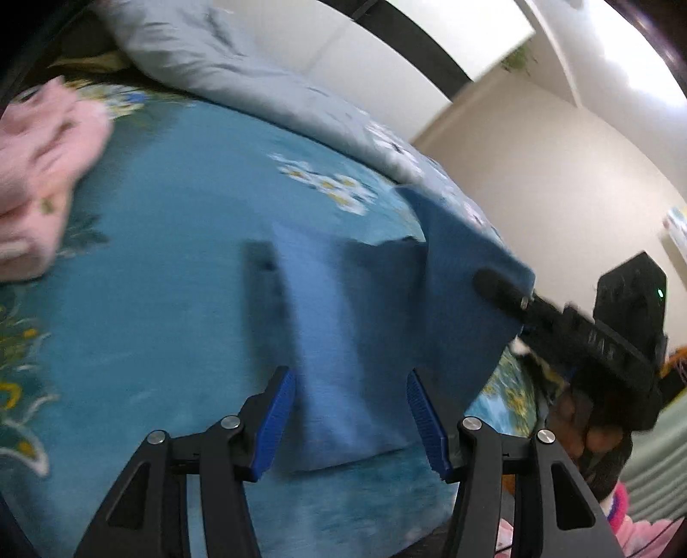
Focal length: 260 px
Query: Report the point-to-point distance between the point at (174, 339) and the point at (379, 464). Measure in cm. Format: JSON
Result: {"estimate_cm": 18.3}
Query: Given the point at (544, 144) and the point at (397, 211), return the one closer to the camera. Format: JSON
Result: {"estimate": "point at (397, 211)"}
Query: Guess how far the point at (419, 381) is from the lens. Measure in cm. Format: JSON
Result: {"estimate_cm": 10.4}
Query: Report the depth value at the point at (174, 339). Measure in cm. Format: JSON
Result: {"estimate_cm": 14.7}
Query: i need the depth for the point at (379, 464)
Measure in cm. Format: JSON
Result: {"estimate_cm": 18.6}
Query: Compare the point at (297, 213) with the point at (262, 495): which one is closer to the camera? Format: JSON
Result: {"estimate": "point at (262, 495)"}
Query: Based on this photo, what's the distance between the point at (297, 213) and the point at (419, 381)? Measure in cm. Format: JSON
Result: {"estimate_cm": 28.4}
